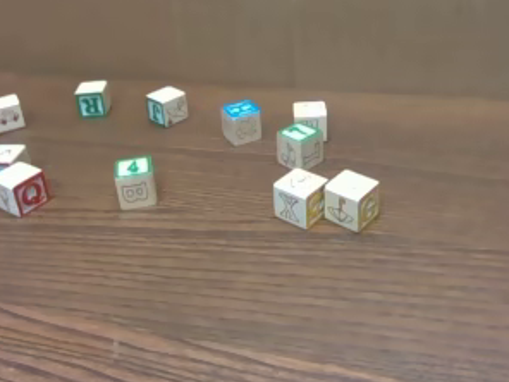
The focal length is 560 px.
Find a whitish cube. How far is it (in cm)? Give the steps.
Location: (300, 186)
Edges: (297, 224), (301, 169)
Apparent span = √((301 − 297)² + (224 − 169)²) = 55 px
Real span ≈ 4.1 cm
Distance = focal length × real span / apparent span = 560 × 4.1 / 55 = 41.7 cm
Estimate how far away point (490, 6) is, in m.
0.551
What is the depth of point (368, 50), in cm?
60.6
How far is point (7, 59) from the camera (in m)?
0.776
